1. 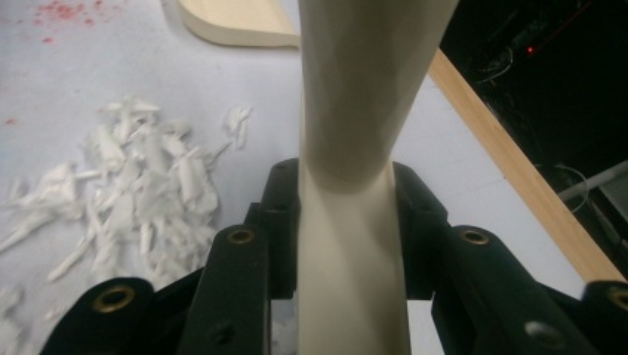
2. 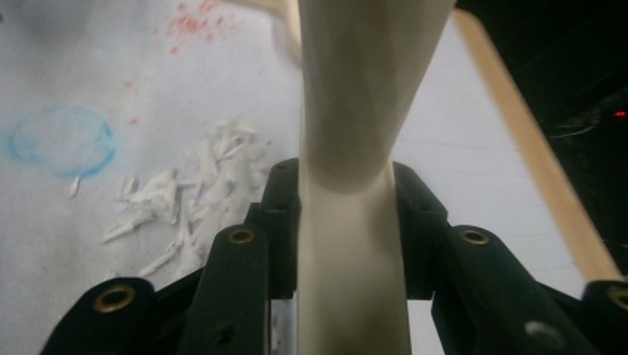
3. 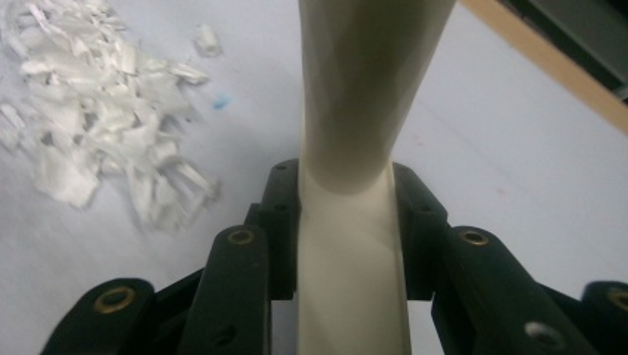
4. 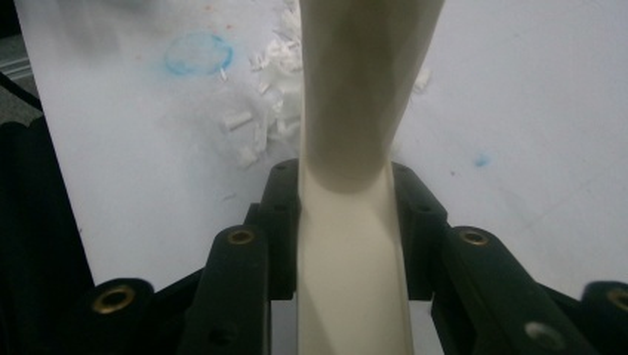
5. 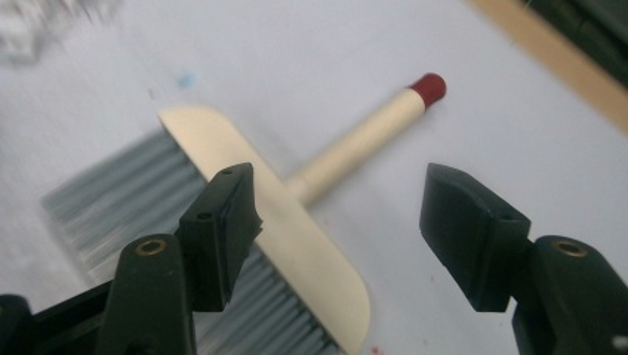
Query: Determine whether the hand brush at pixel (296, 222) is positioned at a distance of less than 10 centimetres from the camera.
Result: No.
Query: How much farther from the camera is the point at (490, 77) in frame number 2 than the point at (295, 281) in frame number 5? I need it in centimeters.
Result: 24.3
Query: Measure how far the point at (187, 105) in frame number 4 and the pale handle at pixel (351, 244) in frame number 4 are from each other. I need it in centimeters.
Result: 17.3
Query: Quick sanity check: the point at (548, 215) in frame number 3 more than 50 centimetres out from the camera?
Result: No.
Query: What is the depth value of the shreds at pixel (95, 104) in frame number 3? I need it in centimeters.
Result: 17.6
